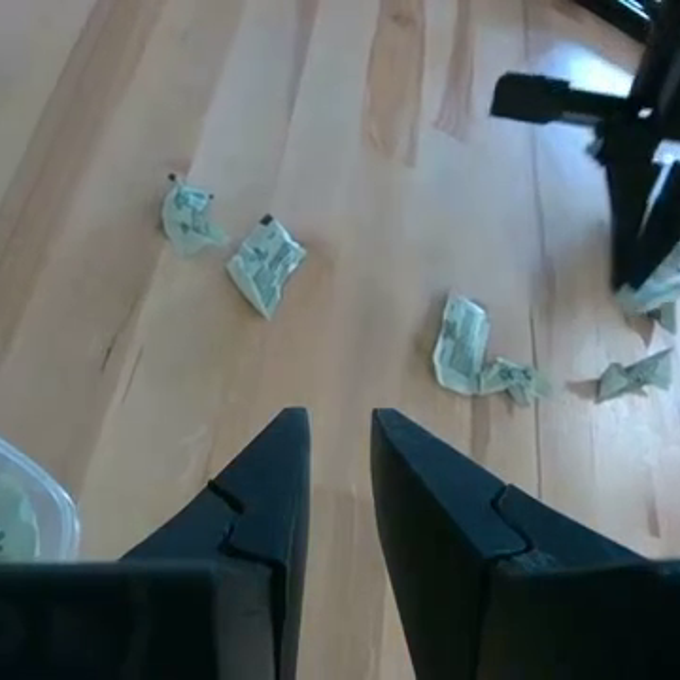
Q1. What would you say the width of the thin paper packet at (x=267, y=257) is in mm?
A1. About 28 mm

Q2. How far from the camera would you say the thin paper packet at (x=267, y=257) is in mm?
A2. About 309 mm

